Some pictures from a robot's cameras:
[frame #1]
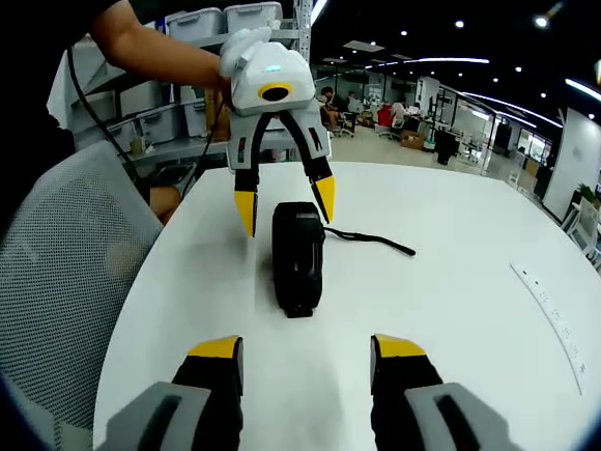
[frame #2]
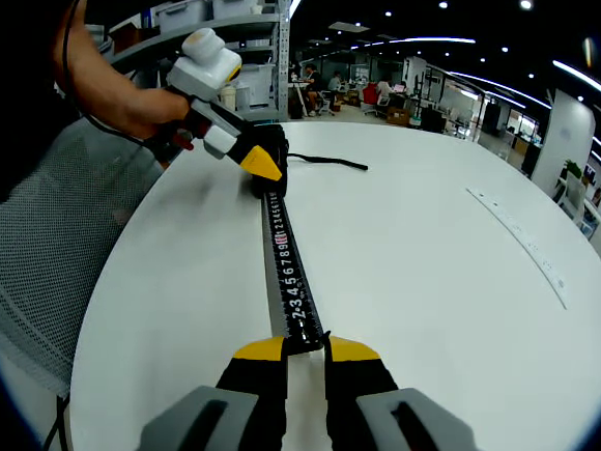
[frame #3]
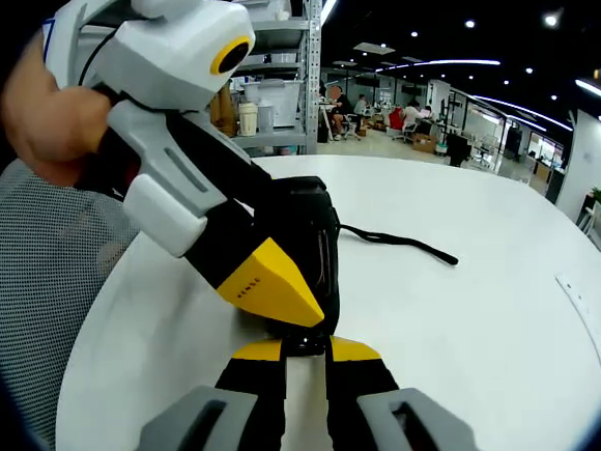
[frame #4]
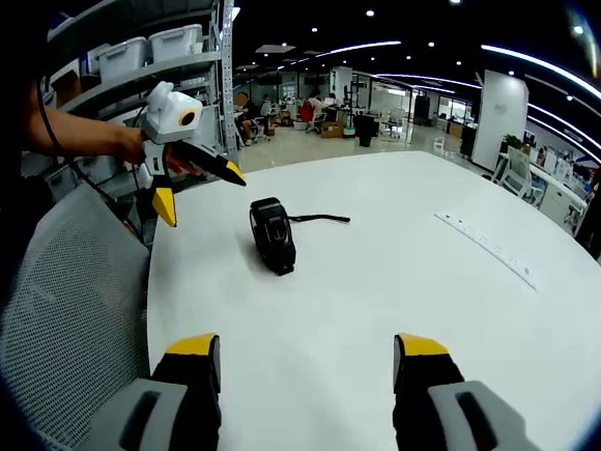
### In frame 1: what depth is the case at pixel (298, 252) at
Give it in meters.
Roughly 0.18 m

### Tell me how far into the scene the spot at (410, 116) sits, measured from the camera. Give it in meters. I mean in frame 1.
Roughly 3.96 m

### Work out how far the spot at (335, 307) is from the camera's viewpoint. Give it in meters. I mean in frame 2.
Roughly 0.16 m

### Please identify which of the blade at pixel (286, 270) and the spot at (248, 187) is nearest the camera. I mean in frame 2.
The blade at pixel (286, 270)

